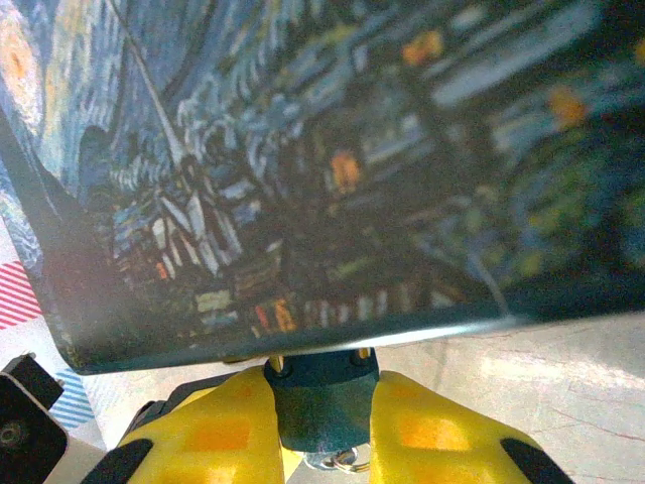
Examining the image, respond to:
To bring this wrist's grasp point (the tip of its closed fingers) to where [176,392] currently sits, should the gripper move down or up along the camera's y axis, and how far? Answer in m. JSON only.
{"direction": "down", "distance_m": 0.032}

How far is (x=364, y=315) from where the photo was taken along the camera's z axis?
52mm

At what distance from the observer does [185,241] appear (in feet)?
0.206

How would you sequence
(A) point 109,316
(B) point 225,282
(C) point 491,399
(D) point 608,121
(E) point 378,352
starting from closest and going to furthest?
(D) point 608,121 → (B) point 225,282 → (A) point 109,316 → (C) point 491,399 → (E) point 378,352

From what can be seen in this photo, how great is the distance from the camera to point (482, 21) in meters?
0.038

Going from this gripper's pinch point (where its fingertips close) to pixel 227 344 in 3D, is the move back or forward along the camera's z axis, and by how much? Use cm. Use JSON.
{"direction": "back", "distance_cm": 2.7}

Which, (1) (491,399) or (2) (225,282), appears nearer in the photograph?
(2) (225,282)

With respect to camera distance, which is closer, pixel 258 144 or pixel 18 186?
pixel 258 144

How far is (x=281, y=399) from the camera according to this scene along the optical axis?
0.075 meters

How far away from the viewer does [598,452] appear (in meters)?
0.100

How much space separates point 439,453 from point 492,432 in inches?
0.44

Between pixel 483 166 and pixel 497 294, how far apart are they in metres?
0.014

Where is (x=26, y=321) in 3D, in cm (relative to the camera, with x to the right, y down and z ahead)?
(-42.2, 11.3, 56.8)

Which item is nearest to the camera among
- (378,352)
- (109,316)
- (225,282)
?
(225,282)

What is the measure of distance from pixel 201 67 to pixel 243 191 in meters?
0.017

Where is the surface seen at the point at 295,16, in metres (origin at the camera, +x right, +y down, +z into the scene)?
(-0.003, -0.026, 0.045)

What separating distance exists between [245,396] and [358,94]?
60mm

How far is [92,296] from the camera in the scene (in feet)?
0.274

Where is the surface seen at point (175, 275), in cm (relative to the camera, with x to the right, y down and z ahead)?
(-2.4, 0.5, 6.7)

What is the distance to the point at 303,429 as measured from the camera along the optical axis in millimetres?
84

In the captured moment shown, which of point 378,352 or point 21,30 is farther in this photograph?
point 378,352

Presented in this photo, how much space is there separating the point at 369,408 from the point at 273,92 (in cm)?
5.6

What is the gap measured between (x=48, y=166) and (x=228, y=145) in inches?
1.80

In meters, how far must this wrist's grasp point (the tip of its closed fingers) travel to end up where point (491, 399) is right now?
0.056

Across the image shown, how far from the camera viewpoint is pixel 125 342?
0.270ft

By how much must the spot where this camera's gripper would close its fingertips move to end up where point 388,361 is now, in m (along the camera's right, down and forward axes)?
(0.023, 0.007, 0.047)

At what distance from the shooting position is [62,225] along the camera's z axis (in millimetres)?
80
